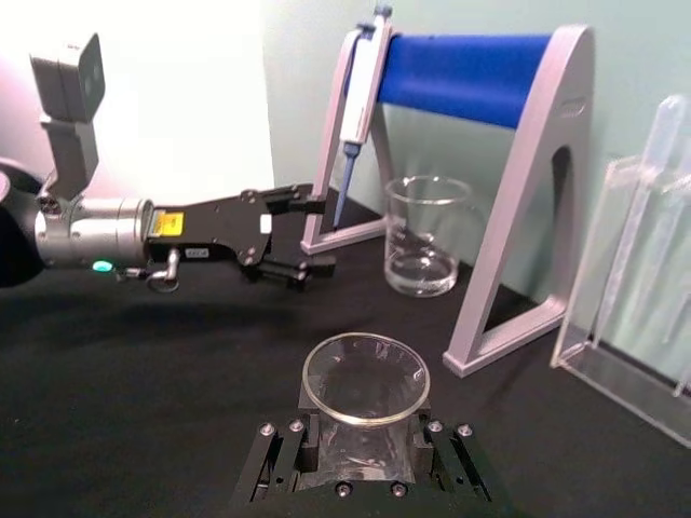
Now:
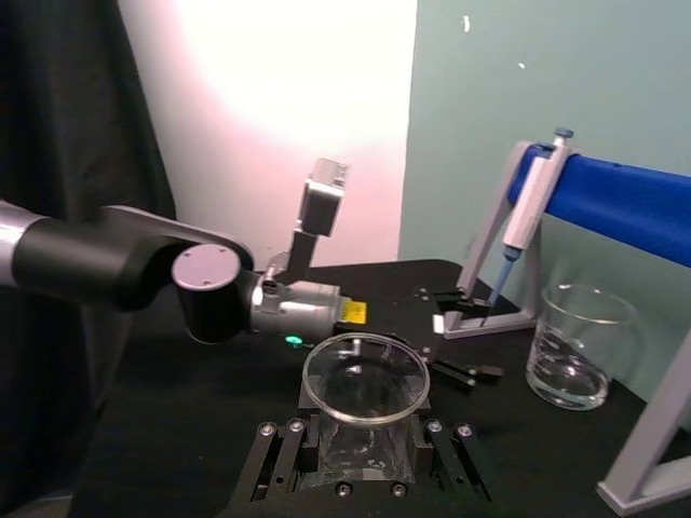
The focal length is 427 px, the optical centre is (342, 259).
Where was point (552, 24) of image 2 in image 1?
out of view
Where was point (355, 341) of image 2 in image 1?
moved
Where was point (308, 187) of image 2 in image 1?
[31, 56]
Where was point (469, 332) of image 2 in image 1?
[331, 244]
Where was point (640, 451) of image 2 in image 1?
[472, 313]
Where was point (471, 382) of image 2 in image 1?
[301, 276]
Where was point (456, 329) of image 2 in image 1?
[317, 243]
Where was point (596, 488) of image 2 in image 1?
[442, 358]
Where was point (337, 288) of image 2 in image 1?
[143, 200]
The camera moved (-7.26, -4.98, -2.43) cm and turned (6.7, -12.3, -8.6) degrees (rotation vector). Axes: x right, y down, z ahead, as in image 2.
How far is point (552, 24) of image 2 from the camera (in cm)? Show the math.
Match in image 1: out of view, so can't triangulate
Depth ≈ 59.6 cm
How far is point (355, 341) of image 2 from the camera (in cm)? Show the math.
Match in image 1: it moved, so can't triangulate
Depth ≈ 16.5 cm
